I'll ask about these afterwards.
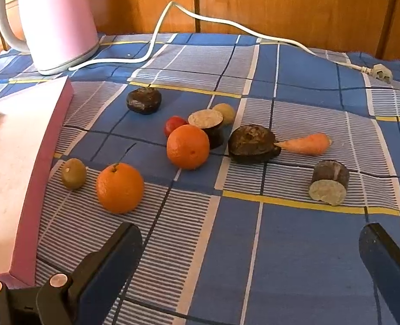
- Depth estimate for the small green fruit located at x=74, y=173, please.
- 22.6 cm
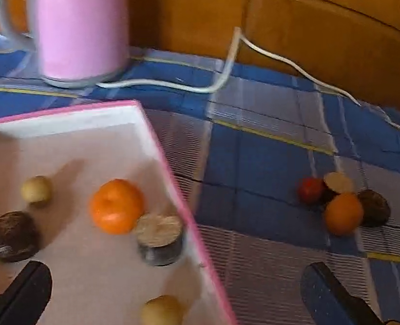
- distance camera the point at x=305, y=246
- 25.2 cm
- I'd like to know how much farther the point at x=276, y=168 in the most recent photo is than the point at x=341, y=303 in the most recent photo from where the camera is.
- 25.0 cm
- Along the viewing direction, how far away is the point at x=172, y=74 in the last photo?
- 45.9 cm
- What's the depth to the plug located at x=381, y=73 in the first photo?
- 33.2 cm
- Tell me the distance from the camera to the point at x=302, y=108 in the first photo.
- 30.8 cm
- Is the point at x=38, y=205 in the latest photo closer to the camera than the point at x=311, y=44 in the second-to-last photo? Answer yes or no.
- yes
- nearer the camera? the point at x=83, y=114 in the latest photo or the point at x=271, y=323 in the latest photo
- the point at x=271, y=323 in the latest photo
